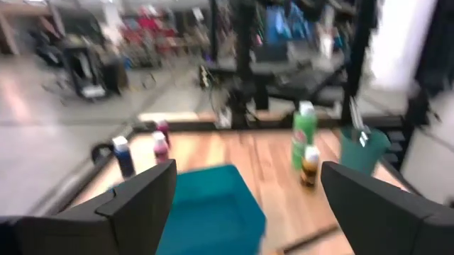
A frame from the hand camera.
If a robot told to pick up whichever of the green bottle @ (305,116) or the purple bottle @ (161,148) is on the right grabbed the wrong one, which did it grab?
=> the purple bottle
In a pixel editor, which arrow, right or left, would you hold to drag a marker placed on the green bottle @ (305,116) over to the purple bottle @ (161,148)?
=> left
